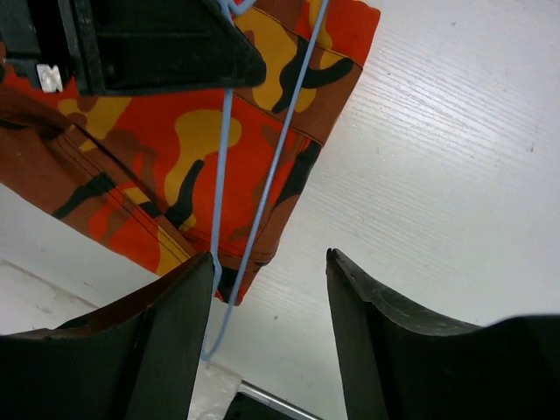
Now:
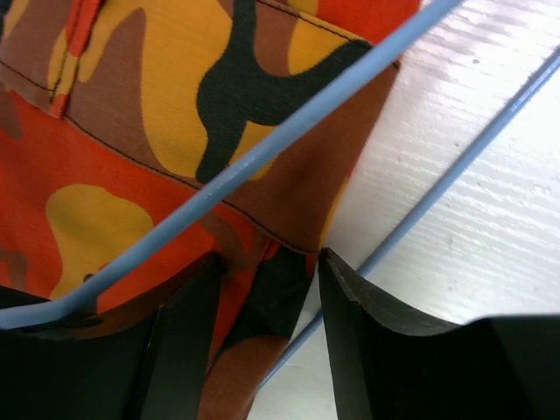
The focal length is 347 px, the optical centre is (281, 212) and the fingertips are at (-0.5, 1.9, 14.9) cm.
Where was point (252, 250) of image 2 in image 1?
[294, 149]
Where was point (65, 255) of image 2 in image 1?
[183, 149]
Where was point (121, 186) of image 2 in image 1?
[231, 111]
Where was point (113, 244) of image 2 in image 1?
[217, 142]
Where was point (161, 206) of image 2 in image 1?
[252, 123]
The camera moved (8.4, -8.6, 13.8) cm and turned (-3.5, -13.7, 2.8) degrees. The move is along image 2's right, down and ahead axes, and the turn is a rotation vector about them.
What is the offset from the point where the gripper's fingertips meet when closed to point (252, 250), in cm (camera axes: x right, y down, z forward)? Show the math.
Same point in image 1: (294, 149)
Lens distortion: small
Corrected for the turn = (294, 149) rotated by (3.5, 13.7, -2.8) degrees = (376, 121)
Shift in y = 121 - 250 = -129 px
Pixels from centre = 121 - 212 = -91 px
Depth = (focal length · move down - pixels from centre · move ahead) / shift = (347 · (-8.6) - (-91) · 13.8) / (-129) = (-2984.2 - (-1255.8)) / (-129) = -1728.4 / (-129) = 13.4 cm
Right of the camera = (x - centre x) · depth / focal length = (252 - 281) · 13.4 / 347 = -1.1 cm
Down from the camera = (y - centre y) · depth / focal length = (250 - 212) · 13.4 / 347 = 1.5 cm
From the fingertips = (right, down, depth) - fingertips = (-1.1, 1.5, 13.4) - (-0.5, 1.9, 14.9) = (-0.6, -0.4, -1.5) cm
Between the fingers? maybe
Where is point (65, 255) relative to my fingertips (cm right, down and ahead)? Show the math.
Same point in image 1: (183, 149)
Lens distortion: small
Corrected for the turn = (183, 149) rotated by (3.5, 13.7, -2.8) degrees = (264, 132)
Shift in x = 264 - 65 = 199 px
Pixels from centre = 264 - 281 = -17 px
Depth = (focal length · move right - pixels from centre · move ahead) / shift = (347 · 8.4 - (-17) · 13.8) / 199 = (2914.8 - (-234.6)) / 199 = 3149.4 / 199 = 15.8 cm
Right of the camera ≈ -10.0 cm
Down from the camera ≈ 2.0 cm
From the fingertips = (right, down, depth) - fingertips = (-10.0, 2.0, 15.8) - (-0.5, 1.9, 14.9) = (-9.5, 0.1, 0.9) cm
Between the fingers? no
